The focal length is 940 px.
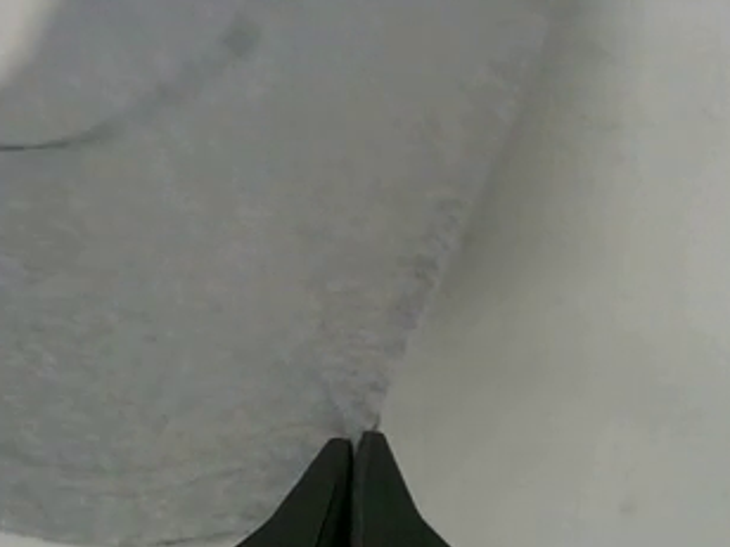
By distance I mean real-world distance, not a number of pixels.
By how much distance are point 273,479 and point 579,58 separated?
17.6 cm

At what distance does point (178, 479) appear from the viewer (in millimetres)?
341

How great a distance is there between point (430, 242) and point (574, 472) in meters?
0.089

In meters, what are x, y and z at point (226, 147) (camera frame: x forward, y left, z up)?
(0.355, 0.052, 0.047)

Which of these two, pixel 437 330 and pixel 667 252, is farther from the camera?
pixel 437 330

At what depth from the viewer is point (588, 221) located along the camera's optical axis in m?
0.301

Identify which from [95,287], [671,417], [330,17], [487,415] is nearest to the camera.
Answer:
[671,417]

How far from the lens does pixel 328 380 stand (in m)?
0.322

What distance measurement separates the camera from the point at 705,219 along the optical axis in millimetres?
285

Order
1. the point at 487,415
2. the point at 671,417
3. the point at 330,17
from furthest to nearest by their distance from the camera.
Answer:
1. the point at 330,17
2. the point at 487,415
3. the point at 671,417

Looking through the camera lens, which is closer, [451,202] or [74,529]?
[451,202]

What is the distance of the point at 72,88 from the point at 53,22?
39mm

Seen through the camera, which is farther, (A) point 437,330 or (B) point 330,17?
(B) point 330,17

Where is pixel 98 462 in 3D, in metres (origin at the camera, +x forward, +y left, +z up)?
(0.358, 0.103, -0.073)

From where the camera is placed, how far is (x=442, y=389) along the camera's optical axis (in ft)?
1.025

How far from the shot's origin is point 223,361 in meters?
0.339

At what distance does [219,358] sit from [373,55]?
4.78 inches

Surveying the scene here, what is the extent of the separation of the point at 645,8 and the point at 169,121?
182 mm

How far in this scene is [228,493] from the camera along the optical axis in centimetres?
33.0

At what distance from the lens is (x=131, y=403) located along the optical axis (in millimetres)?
355

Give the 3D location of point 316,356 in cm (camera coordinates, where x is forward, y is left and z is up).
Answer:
(32.4, 1.7, -2.9)

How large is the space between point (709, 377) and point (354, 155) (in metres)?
0.140

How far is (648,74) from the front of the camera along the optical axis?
301 millimetres
